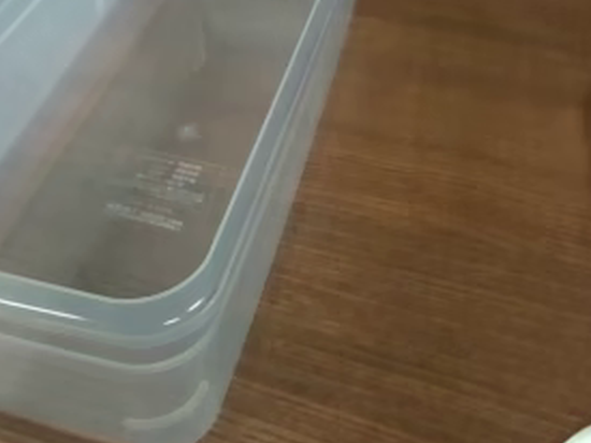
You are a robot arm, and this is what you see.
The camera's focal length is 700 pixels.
- Does the surface at x=76, y=194 fall at a range of less than 16 cm from the camera? Return a boolean.
- false
- camera to the surface at x=39, y=132 longer than camera to the surface at x=396, y=304? Return a boolean.
- true
- Checking: how far is the surface at x=486, y=222 from my camera right now in cm? Reply in plain English.
- I'd estimate 30.5 cm.
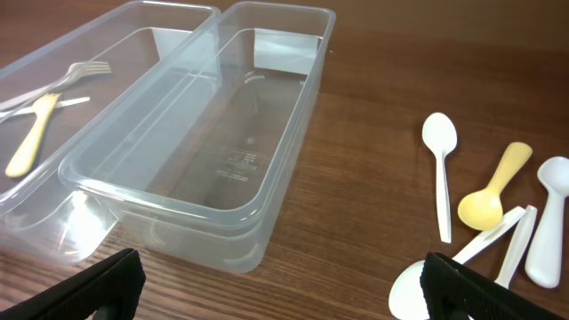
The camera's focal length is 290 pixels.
- Does the surface at x=398, y=100 fall at a range of less than 60 cm from the camera? Return a boolean.
- true
- camera to the surface at x=395, y=16 longer than camera to the surface at x=239, y=302? Return a boolean.
- true
- Checking: how far is the surface at x=423, y=249 from my camera right now in cm? Reply in plain English.
- I'd estimate 24.5 cm.
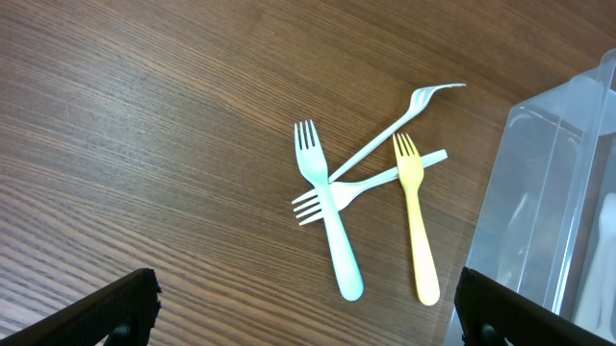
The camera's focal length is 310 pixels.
- Does the surface at x=75, y=270 fall at a range of less than 55 cm from the camera? Return a boolean.
- true
- camera to the surface at x=578, y=173 longer than camera to the surface at x=162, y=54? Return a boolean.
- false
- Checking: how far is the surface at x=546, y=150 from my camera right now in cm? Reply in plain English.
- I'd estimate 33.5 cm.
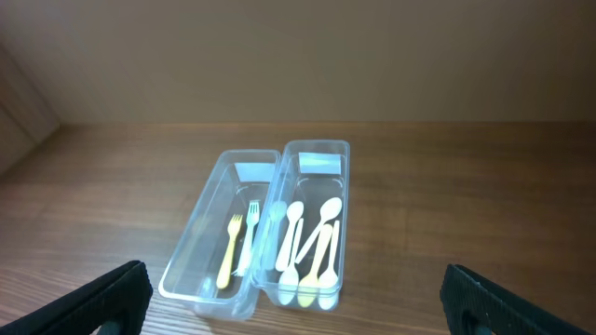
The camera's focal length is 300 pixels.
- Does the surface at x=21, y=218 fall at a range of less than 100 cm from the camera? Return a boolean.
- true
- camera to the surface at x=481, y=215 longer than camera to the surface at x=485, y=146? Return a boolean.
- false
- Checking: how far is the surface at x=55, y=141 from my camera right now in cm? Reply in plain English.
- I'd estimate 96.0 cm.
